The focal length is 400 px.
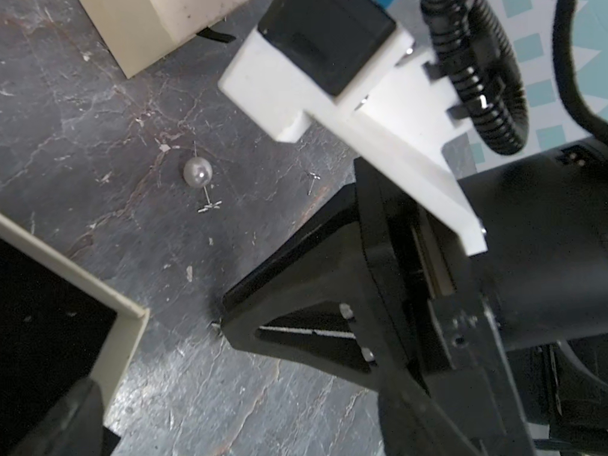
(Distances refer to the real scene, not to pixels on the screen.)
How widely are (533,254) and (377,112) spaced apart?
2.67 inches

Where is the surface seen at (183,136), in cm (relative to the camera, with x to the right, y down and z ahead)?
(-5.8, -4.1, 18.4)

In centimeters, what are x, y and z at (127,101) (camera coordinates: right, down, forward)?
(-7.6, -5.1, 15.9)

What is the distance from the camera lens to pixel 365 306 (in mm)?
149

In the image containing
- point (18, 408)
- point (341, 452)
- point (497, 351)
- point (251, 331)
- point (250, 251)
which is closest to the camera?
point (18, 408)

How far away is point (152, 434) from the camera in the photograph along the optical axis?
0.160 metres

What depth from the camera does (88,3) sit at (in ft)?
0.465

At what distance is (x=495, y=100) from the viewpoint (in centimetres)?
12.2

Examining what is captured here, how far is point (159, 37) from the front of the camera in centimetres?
14.0

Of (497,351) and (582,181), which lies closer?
(497,351)

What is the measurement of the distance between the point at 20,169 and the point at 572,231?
0.180m

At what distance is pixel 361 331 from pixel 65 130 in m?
0.130

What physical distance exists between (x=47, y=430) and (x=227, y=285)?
127 millimetres

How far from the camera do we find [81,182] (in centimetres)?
14.1

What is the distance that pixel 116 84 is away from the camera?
156 millimetres

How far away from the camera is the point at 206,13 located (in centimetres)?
15.4

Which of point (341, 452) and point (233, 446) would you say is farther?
point (341, 452)

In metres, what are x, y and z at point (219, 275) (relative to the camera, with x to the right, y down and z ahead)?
(-0.042, 0.021, 0.196)

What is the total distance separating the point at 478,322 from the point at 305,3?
3.73 inches

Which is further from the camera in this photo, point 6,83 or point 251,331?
point 251,331

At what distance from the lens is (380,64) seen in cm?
10.3

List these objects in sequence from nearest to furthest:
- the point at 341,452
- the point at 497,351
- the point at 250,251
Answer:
1. the point at 497,351
2. the point at 250,251
3. the point at 341,452

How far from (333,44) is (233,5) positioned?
0.090 metres
